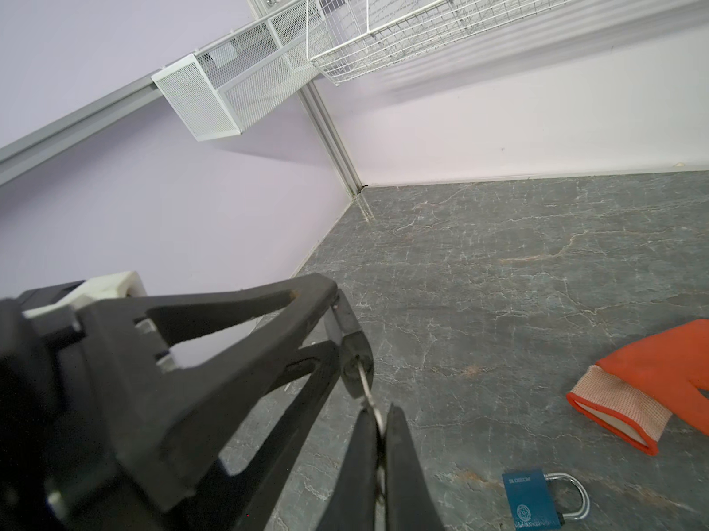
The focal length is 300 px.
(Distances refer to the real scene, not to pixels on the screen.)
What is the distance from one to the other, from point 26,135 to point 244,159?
290 mm

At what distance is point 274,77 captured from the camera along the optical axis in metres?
0.476

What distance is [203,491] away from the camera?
98 mm

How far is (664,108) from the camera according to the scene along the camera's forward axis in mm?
375

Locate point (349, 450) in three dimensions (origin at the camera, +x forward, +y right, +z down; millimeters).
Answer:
(77, -1, 43)

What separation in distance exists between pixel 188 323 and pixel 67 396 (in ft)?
0.130

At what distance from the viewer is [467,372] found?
1.144ft

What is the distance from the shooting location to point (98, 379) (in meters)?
0.073

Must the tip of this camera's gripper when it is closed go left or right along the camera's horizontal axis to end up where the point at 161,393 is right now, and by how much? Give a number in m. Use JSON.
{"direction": "left", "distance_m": 0.048}

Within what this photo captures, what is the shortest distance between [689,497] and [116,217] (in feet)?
2.321

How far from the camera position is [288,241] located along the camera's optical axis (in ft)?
2.271

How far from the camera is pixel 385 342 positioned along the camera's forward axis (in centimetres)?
43.4

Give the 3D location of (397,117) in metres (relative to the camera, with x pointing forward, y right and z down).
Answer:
(0.625, 0.095, -0.300)

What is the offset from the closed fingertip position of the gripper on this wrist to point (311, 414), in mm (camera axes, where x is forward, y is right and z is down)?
(28, -23, 8)

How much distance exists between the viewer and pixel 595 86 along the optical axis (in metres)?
0.405

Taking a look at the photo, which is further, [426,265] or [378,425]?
[426,265]

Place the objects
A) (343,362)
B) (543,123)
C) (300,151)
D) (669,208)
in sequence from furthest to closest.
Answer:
(300,151), (543,123), (669,208), (343,362)

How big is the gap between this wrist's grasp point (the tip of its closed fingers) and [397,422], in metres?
0.018

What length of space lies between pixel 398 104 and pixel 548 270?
1.397 feet

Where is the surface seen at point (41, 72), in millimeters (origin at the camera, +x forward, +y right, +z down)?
(412, -402, -234)

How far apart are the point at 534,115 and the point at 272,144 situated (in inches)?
20.23

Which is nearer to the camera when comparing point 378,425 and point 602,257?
point 378,425

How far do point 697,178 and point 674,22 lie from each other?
7.40 inches

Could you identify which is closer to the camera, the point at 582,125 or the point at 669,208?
the point at 669,208

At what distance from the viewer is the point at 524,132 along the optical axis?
499 millimetres

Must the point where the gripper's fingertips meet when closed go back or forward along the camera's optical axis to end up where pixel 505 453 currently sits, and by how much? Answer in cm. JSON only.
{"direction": "forward", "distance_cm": 18.7}

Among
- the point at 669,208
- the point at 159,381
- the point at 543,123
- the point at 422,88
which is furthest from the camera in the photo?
the point at 422,88
